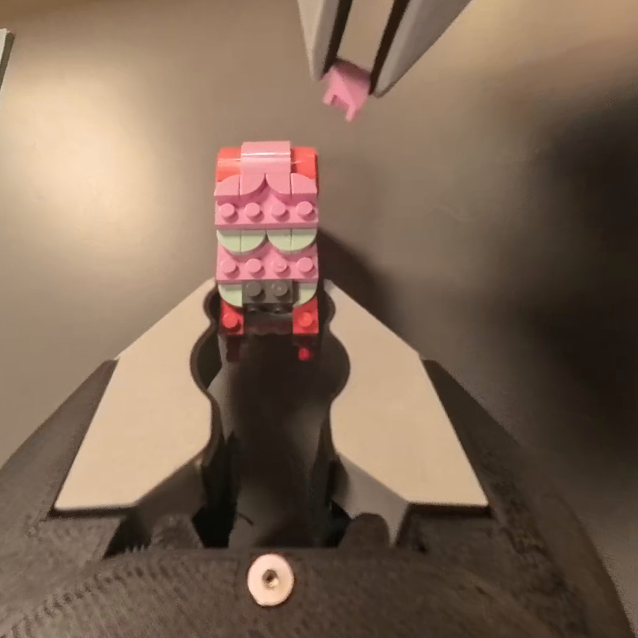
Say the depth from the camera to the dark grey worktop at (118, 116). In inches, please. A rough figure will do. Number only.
7
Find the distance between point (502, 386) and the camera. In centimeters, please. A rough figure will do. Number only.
15
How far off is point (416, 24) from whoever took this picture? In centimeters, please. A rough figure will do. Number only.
7
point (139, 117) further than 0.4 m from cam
Nope.
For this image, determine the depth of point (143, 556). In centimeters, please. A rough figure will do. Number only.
5
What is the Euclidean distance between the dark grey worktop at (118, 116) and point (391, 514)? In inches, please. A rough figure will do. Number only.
8
